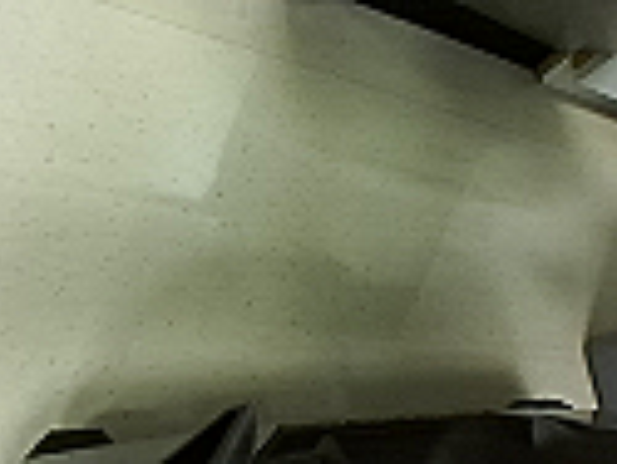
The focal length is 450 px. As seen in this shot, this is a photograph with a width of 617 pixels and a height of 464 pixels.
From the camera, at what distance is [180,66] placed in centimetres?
71.7

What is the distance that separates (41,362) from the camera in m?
0.510

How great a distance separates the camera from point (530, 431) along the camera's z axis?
375 millimetres

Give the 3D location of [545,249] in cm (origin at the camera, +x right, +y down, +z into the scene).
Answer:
(46.4, 3.4, 86.6)

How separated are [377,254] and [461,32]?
579mm

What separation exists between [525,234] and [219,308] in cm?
60.6

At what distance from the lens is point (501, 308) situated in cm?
77.1

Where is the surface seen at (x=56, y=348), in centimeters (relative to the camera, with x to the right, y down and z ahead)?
(-28.7, 13.3, 52.0)

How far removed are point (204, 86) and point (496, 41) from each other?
2.224ft

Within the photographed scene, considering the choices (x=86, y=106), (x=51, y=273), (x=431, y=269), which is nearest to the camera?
(x=51, y=273)

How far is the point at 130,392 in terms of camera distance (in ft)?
1.734

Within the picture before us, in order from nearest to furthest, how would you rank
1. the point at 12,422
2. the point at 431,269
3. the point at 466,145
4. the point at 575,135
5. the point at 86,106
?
the point at 12,422, the point at 86,106, the point at 431,269, the point at 466,145, the point at 575,135

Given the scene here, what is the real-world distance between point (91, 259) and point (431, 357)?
502 millimetres

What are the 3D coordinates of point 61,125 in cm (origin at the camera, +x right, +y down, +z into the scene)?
(-33.4, -14.4, 61.7)

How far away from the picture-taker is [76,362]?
52.1 cm

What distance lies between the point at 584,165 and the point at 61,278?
1061 millimetres

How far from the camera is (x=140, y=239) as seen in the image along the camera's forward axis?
598mm

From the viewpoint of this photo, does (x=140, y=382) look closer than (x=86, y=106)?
Yes

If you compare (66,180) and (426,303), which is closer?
(66,180)

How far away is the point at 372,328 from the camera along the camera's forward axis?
66.9 centimetres

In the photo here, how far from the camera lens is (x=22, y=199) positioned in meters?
0.566

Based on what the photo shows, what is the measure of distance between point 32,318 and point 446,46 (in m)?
0.919

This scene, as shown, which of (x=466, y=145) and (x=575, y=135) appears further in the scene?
(x=575, y=135)
